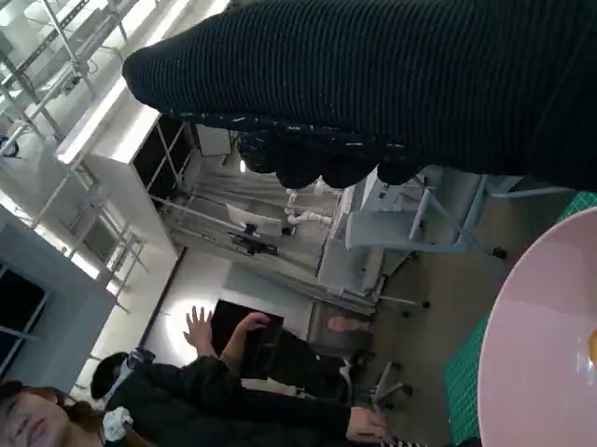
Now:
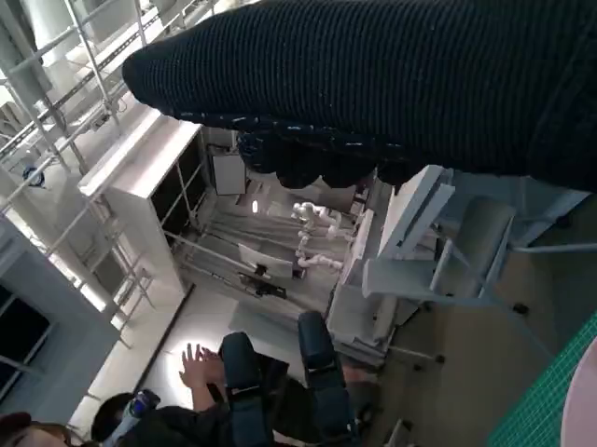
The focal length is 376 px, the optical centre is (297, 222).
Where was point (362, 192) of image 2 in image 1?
hidden
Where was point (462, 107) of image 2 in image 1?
on the gripper
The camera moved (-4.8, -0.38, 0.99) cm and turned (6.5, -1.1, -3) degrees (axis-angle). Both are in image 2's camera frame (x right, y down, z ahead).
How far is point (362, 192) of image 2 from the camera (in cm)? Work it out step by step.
In image 1: hidden, so can't triangulate
Depth by eye ≈ 415.8 cm
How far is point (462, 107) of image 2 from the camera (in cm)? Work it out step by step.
In image 1: it moves with the camera, so can't triangulate
Depth by eye ≈ 9.0 cm
